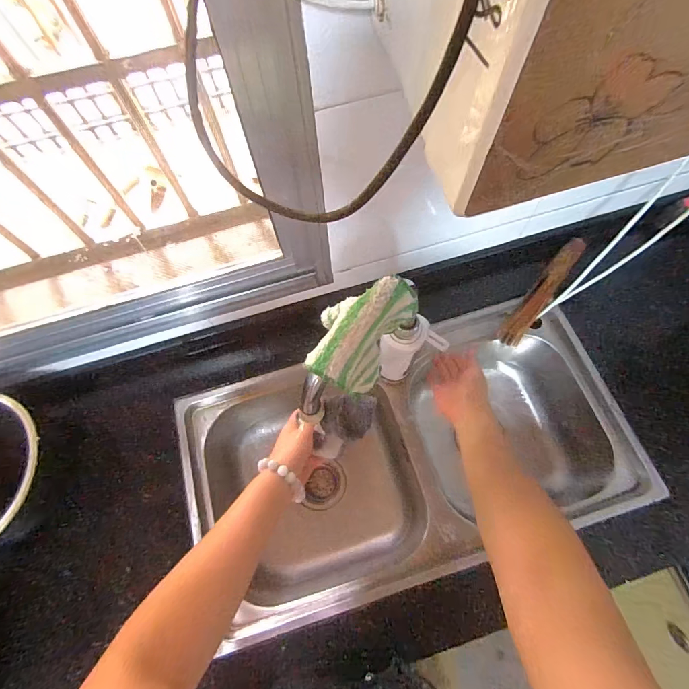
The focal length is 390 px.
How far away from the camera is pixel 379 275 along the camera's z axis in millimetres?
704

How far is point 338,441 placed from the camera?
539 mm

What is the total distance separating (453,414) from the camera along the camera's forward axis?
1.778ft

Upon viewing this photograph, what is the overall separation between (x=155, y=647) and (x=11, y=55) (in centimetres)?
62.5

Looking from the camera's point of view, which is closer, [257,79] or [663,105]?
[663,105]

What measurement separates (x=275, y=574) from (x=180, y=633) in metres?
0.374

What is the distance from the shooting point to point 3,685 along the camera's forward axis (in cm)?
51.7

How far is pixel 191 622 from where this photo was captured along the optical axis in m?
0.347

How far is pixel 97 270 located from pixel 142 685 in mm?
623

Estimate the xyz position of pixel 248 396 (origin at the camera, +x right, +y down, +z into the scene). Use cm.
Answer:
(-18.3, 10.0, 74.4)

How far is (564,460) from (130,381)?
32.59 inches

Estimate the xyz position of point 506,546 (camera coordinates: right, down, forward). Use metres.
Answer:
(0.162, 0.201, 0.389)

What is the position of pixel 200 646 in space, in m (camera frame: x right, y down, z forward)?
(-0.130, 0.272, 0.351)

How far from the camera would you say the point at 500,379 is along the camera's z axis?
0.883 meters

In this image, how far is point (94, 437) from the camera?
669mm

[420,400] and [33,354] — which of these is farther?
[420,400]

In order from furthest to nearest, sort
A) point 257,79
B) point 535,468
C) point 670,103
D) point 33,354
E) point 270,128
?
point 535,468, point 33,354, point 270,128, point 257,79, point 670,103

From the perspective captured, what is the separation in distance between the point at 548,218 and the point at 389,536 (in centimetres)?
66.8

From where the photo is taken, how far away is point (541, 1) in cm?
14.5

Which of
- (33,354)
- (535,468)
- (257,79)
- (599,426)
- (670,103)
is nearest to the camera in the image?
(670,103)

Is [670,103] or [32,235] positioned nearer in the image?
[670,103]

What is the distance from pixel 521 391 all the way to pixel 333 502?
1.551 feet

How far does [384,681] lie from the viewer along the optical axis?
0.496 metres
